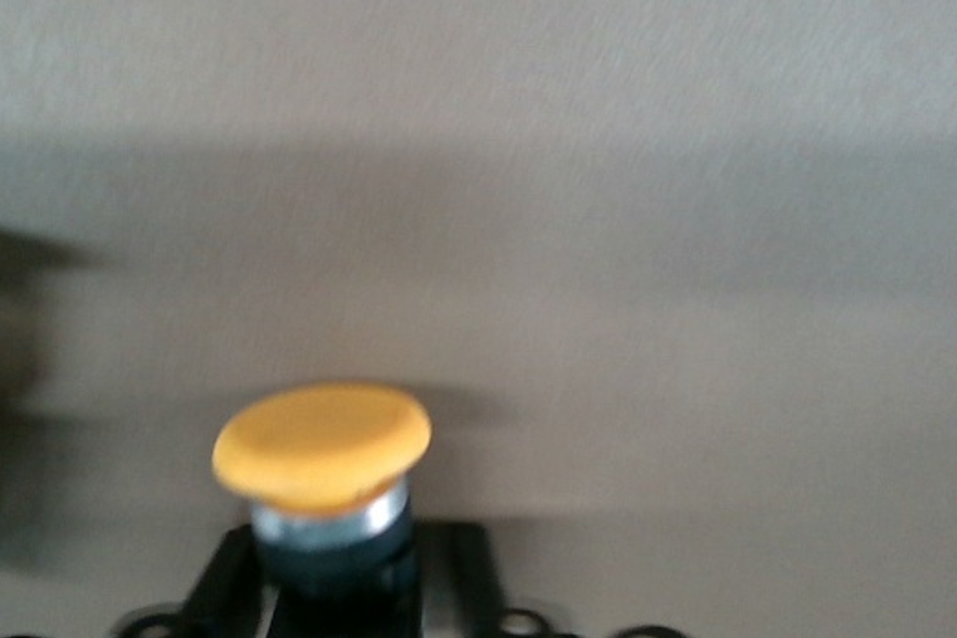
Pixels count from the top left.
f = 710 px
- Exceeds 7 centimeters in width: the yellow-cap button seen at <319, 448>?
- No.
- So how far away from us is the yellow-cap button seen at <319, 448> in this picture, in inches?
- 4.8 inches.
